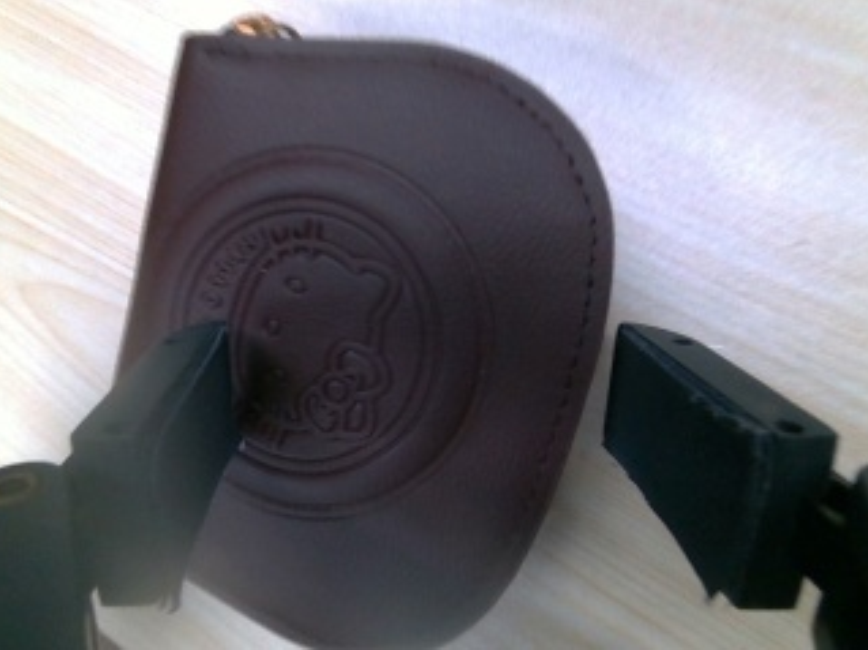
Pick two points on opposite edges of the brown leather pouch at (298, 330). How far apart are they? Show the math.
True size: about 8.2 cm
Edges: (135, 299), (586, 386)
Size in the image = sqrt((586 - 135)^2 + (386 - 299)^2) = 459 px
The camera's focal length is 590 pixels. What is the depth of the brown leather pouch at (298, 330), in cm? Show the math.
Depth = focal length * true size / size in the image = 590 * 8.2 / 459 = 10.5 cm
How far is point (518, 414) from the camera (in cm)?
9.4
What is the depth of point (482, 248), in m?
0.093
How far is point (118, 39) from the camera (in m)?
0.143
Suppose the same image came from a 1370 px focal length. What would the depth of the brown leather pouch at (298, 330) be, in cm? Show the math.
Depth = focal length * true size / size in the image = 1370 * 8.2 / 459 = 24.5 cm
